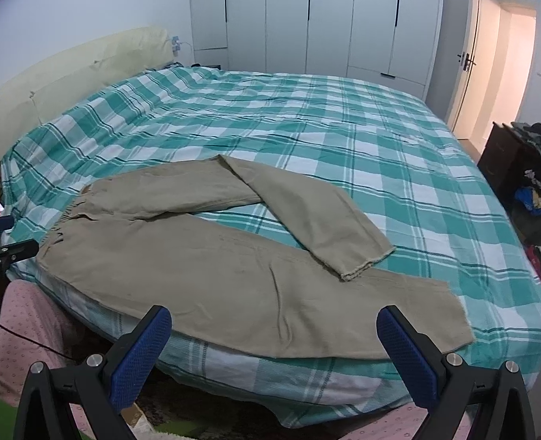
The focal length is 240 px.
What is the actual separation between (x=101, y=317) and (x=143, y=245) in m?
0.165

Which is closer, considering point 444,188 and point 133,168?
point 444,188

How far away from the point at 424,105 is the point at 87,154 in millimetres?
1838

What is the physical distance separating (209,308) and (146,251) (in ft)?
0.611

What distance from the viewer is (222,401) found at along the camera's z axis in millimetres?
568

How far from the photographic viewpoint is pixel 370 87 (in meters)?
1.335

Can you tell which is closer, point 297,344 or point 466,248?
point 297,344

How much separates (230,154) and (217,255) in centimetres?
36.6

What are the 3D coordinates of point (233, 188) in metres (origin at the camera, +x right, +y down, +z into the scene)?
(-0.085, -0.072, 0.547)

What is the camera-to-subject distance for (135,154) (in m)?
0.722

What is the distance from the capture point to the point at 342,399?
278 mm

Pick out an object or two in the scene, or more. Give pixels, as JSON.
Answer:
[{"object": "cream headboard", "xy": [52, 96]}, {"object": "open doorway", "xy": [506, 64]}, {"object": "dark cabinet", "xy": [506, 155]}]

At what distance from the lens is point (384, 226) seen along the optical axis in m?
0.477

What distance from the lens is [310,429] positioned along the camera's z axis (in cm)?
50.2

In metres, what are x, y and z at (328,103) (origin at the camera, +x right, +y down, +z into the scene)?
(0.265, -0.540, 1.014)

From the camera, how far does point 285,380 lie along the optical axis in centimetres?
28.5

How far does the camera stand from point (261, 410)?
55.0cm

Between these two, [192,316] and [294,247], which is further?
[294,247]
